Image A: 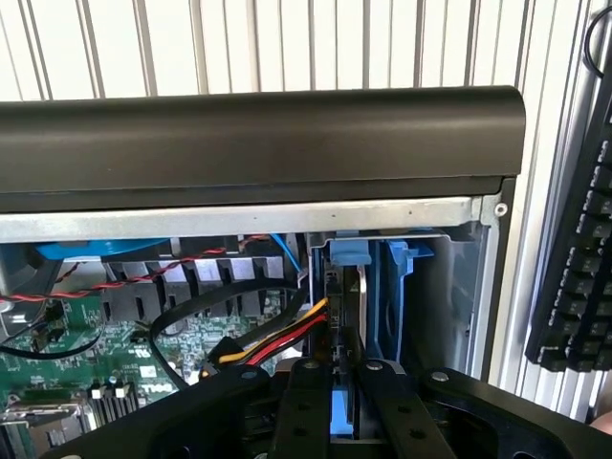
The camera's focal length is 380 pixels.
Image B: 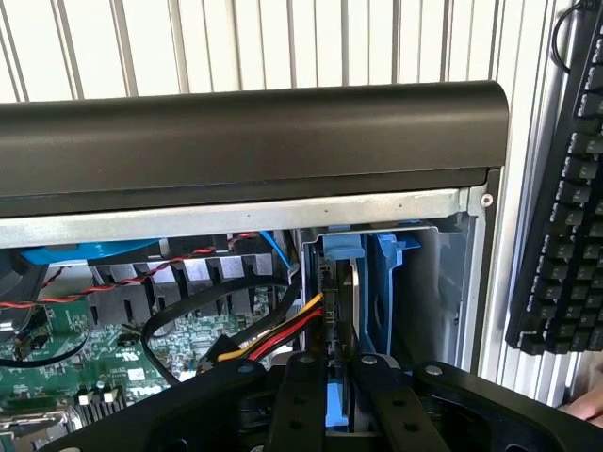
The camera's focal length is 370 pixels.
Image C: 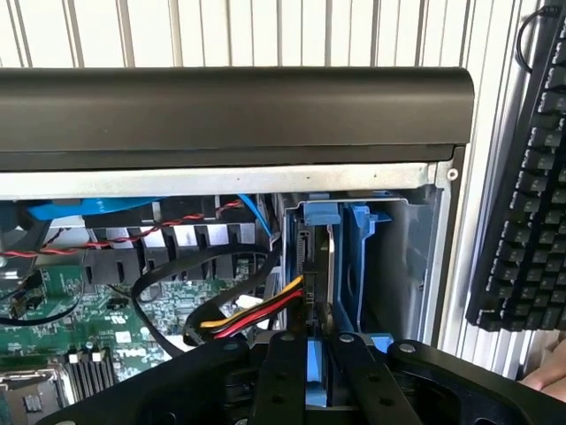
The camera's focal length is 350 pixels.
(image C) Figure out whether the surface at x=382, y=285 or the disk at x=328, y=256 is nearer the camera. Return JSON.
{"value": "disk at x=328, y=256"}
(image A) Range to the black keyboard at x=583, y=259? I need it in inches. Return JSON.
{"value_in": 11.7}
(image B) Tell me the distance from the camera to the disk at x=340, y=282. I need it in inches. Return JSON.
{"value_in": 6.6}
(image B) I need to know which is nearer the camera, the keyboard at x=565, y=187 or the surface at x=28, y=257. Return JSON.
{"value": "surface at x=28, y=257"}
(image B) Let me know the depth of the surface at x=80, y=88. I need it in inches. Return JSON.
{"value_in": 10.9}
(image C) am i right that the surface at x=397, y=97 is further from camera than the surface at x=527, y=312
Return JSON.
{"value": false}
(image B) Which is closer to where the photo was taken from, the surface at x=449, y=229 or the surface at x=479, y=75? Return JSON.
{"value": "surface at x=449, y=229"}
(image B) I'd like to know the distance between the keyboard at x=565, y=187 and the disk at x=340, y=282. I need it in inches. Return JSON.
{"value_in": 9.5}
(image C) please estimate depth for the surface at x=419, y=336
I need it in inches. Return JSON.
{"value_in": 7.0}
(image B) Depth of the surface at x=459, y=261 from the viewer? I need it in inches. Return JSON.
{"value_in": 6.5}
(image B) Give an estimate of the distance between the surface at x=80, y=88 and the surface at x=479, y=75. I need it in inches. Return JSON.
{"value_in": 12.2}
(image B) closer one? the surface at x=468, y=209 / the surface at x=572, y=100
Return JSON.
{"value": "surface at x=468, y=209"}
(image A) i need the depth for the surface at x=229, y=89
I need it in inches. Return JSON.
{"value_in": 11.4}
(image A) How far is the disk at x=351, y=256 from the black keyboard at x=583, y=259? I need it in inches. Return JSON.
{"value_in": 9.8}
